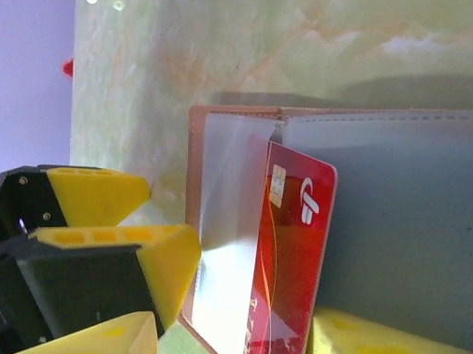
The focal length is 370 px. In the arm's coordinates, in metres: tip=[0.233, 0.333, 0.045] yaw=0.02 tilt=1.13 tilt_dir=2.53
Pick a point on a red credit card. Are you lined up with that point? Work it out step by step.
Red credit card: pixel (301, 182)
Spot straight below the gripper: (281, 316)
Gap right in the image: about 0.014 m
Gap up in the image: about 0.036 m
Image right, in the arm's axes = (cos(yaw), sin(yaw)) = (cos(0.02), sin(0.02)) = (1.000, 0.020)
Image up, in the arm's axes = (-sin(yaw), cos(yaw)) = (-0.020, 1.000)
Move = gap right * image right + gap up * image up = 0.014 * (1.000, 0.020) + 0.036 * (-0.020, 1.000) = (0.013, 0.036) m
Goal = tip + move = (0.233, 0.333) + (0.013, 0.036) = (0.246, 0.369) m
Distance to move = sqrt(0.013^2 + 0.036^2) = 0.038 m
Lined up (within 0.02 m)? 0.038 >= 0.02, so no
